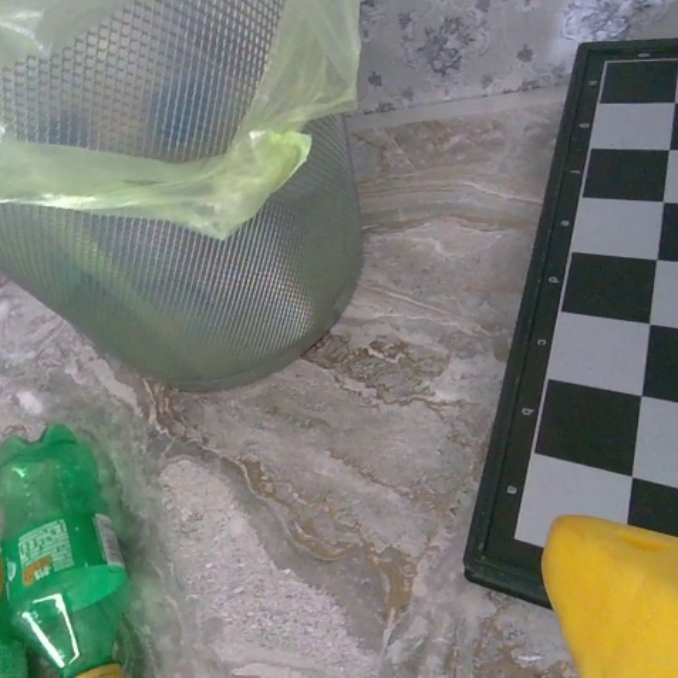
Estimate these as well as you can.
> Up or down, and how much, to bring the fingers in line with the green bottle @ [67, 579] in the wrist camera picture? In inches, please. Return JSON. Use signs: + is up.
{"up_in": -6.3}
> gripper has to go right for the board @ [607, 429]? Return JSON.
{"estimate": true}
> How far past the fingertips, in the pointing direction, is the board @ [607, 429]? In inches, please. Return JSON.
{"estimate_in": 5.5}
